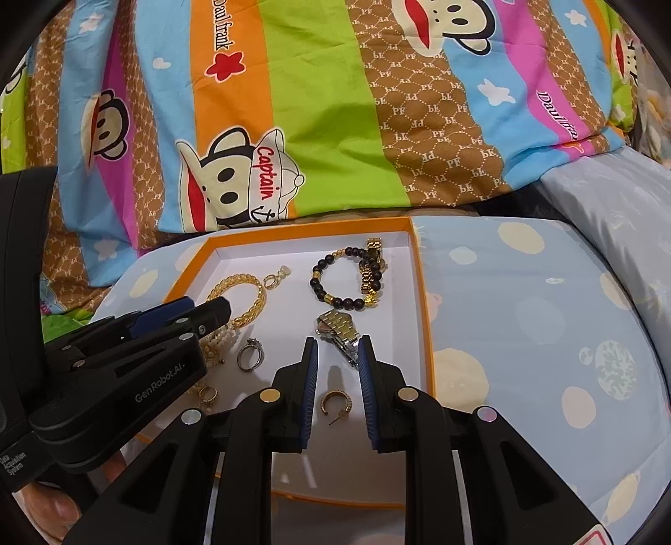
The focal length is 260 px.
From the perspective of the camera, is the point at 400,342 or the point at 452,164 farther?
the point at 452,164

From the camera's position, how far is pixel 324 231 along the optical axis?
0.772 feet

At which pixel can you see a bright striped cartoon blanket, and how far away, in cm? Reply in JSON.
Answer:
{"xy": [335, 105], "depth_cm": 30.1}

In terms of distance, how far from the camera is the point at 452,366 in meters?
0.142

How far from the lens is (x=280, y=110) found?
0.317m

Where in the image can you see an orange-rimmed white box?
(419, 292)

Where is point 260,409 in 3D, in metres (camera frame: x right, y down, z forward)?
(-0.024, 0.039, 0.071)

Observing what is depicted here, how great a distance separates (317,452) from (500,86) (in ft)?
1.704

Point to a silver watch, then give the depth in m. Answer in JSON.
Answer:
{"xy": [339, 330], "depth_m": 0.159}

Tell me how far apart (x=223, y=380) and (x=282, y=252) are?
0.449ft

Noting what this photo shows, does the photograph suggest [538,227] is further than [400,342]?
Yes

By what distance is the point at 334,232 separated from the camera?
234 millimetres

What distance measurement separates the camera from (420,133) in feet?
1.014

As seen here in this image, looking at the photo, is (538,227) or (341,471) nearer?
(341,471)

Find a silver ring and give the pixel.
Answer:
[250, 354]

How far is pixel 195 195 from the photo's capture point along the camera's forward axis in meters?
0.363

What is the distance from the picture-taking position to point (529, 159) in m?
0.242

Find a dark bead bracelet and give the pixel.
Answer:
(344, 281)

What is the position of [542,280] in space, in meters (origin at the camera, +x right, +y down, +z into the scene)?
(0.172, -0.001, 0.167)

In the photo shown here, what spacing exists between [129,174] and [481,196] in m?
0.663

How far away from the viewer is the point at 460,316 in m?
0.166

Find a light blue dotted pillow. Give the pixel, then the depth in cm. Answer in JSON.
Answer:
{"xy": [545, 315], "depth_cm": 14.6}

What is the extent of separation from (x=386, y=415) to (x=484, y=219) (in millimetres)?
247
